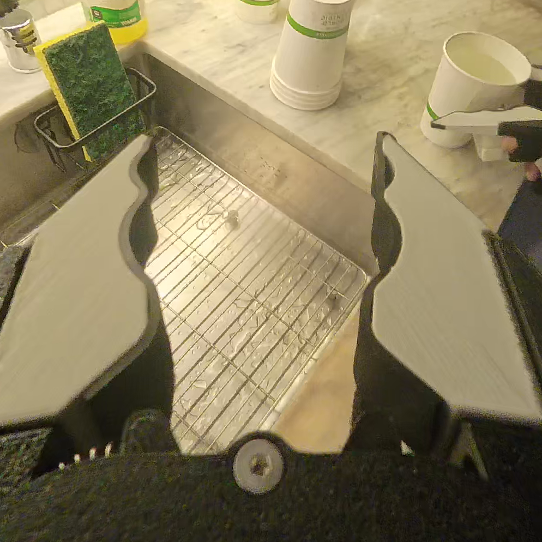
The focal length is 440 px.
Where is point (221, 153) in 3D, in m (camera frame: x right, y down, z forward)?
(-0.073, -0.180, 0.622)

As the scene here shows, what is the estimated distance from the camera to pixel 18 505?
2.18 inches

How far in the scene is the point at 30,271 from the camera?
0.086m

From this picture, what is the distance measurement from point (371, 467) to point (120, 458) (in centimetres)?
3.0

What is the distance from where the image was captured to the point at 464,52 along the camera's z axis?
17.67 inches

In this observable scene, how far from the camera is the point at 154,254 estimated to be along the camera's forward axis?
601mm

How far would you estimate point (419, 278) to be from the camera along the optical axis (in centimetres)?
8.5

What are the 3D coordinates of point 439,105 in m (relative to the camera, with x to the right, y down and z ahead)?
(0.189, -0.190, 0.460)

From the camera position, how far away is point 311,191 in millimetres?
555

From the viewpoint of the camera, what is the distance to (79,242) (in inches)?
3.61

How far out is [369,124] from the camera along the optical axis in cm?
50.8

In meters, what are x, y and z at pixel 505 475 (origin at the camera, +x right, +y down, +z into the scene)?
(0.029, 0.024, 0.060)

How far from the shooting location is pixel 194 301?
0.582 m
